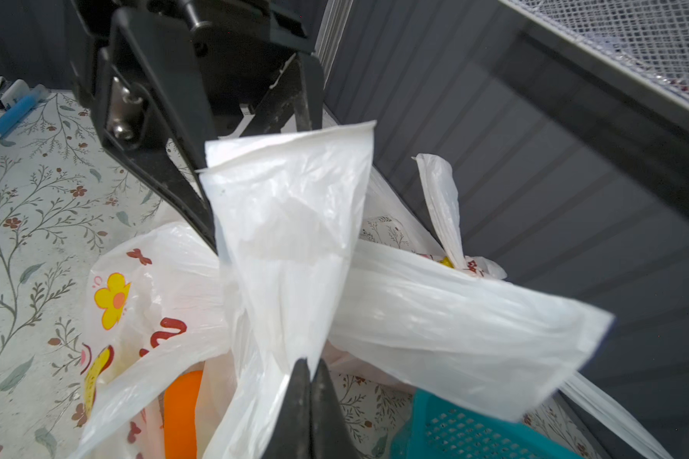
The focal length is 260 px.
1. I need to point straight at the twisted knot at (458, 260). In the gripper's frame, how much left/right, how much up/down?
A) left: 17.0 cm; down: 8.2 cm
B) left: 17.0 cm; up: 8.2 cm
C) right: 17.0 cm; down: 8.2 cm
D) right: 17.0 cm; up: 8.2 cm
C
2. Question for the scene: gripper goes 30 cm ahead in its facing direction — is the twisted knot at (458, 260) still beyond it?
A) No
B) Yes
A
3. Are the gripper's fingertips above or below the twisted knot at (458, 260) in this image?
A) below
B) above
A
